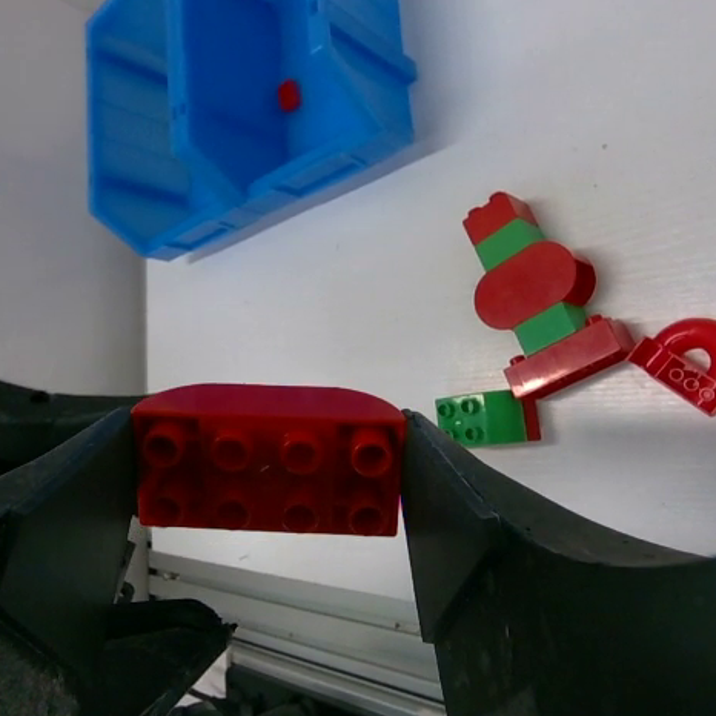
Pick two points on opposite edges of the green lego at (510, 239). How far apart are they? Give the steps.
True span: about 3.5 cm
Edges: (480, 258), (534, 225)
Span in the image = sqrt((534 - 480)^2 + (258 - 225)^2) = 63 px
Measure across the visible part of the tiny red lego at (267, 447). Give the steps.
True span: about 3.4 cm
Edges: (264, 529), (270, 386)
Span in the image = sqrt((270 - 264)^2 + (529 - 386)^2) = 143 px
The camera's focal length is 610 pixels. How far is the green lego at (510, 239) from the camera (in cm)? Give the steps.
Depth = focal length * true span / span in the image = 610 * 3.5 / 63 = 33.9 cm
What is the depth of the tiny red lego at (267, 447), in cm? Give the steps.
Depth = focal length * true span / span in the image = 610 * 3.4 / 143 = 14.5 cm
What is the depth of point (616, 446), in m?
0.335
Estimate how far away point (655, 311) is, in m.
0.324
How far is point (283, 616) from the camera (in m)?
0.517
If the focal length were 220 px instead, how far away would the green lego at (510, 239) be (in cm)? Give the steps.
Depth = focal length * true span / span in the image = 220 * 3.5 / 63 = 12.2 cm
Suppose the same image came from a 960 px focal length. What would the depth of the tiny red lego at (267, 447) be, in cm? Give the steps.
Depth = focal length * true span / span in the image = 960 * 3.4 / 143 = 22.8 cm
